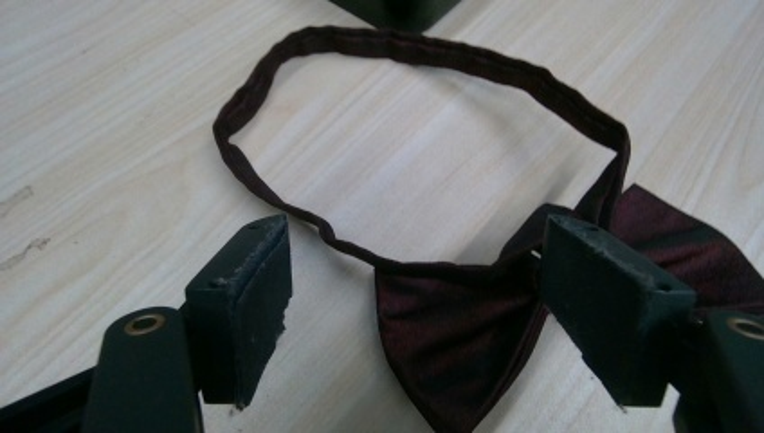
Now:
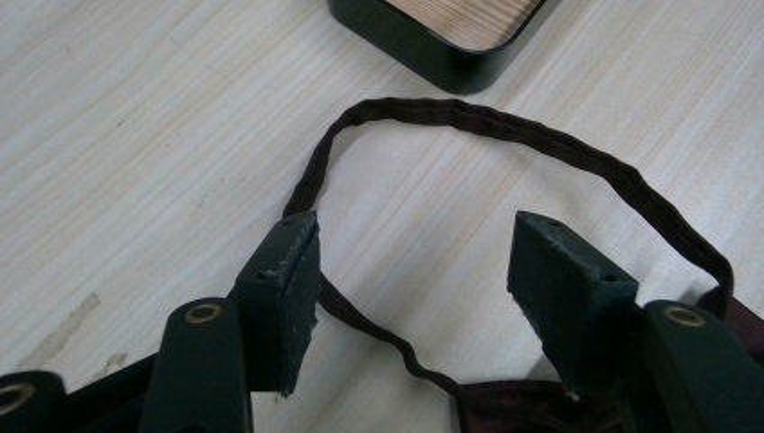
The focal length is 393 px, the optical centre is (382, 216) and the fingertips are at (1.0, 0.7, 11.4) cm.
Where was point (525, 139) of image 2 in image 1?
[452, 63]
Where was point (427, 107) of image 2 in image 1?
[365, 36]
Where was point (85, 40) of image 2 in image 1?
out of view
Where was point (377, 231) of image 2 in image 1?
[312, 139]
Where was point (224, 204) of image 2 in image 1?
[171, 115]
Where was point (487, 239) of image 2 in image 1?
[417, 147]
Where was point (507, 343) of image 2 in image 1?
[435, 231]
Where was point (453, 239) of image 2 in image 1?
[384, 147]
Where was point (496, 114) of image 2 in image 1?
[426, 40]
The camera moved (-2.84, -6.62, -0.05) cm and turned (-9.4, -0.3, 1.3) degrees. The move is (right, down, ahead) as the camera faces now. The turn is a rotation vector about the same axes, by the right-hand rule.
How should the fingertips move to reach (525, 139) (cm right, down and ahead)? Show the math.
In image 1: (452, 63)
Lens distortion: small
With the camera's turn undone = (452, 63) rotated by (9.4, 0.3, -1.3) degrees = (456, -19)
Disparity in y = -19 - 139 = -158 px
Pixels from centre = -19 - 216 = -235 px
Depth = (focal length * move down - pixels from centre * move ahead) / disparity = (393 * (-6.62) - (-235) * (-0.05)) / (-158) = (-2601.66 - 11.75) / (-158) = -2613.41 / (-158) = 16.5 cm
Right of the camera = (x - centre x) * depth / focal length = (525 - 382) * 16.5 / 393 = 6.0 cm
Down from the camera = (y - centre y) * depth / focal length = (139 - 216) * 16.5 / 393 = -3.2 cm
Offset = (right, down, depth) - fingertips = (6.0, -3.2, 16.5) - (1.0, 0.7, 11.4) = (5.0, -3.9, 5.1) cm
If I closed now, would that point be between the fingertips? no
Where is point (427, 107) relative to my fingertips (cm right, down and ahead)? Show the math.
In image 1: (365, 36)
Lens distortion: small
With the camera's turn undone = (365, 36) rotated by (9.4, 0.3, -1.3) degrees = (360, -49)
Disparity in y = -49 - 107 = -156 px
Pixels from centre = -49 - 216 = -265 px
Depth = (focal length * move down - pixels from centre * move ahead) / disparity = (393 * (-6.62) - (-265) * (-0.05)) / (-156) = (-2601.66 - 13.25) / (-156) = -2614.91 / (-156) = 16.8 cm
Right of the camera = (x - centre x) * depth / focal length = (427 - 382) * 16.8 / 393 = 1.9 cm
Down from the camera = (y - centre y) * depth / focal length = (107 - 216) * 16.8 / 393 = -4.7 cm
Offset = (right, down, depth) - fingertips = (1.9, -4.7, 16.8) - (1.0, 0.7, 11.4) = (0.9, -5.4, 5.4) cm
If I closed now, would that point be between the fingertips? no
